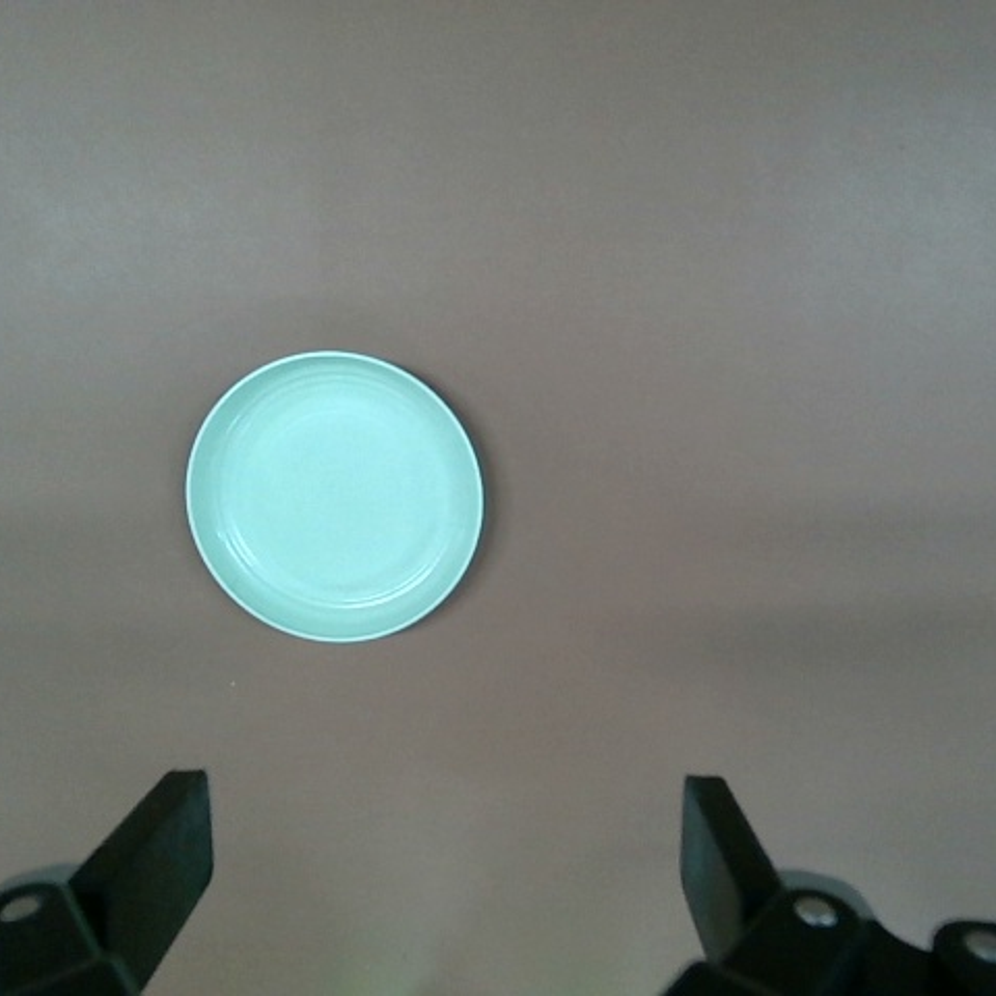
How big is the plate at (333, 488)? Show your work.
Real size: about 19.8 cm
Edge pixels: (187, 495), (482, 495)
Size in the image = 482 - 187 = 295 px
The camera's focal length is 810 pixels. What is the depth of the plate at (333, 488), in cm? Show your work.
Distance = focal length * real size / size in the image = 810 * 19.8 / 295 = 54.4 cm
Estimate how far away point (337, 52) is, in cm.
50.4
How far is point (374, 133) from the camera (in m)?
0.514
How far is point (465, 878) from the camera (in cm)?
62.2
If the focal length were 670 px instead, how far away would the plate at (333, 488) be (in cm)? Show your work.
Distance = focal length * real size / size in the image = 670 * 19.8 / 295 = 45.0 cm
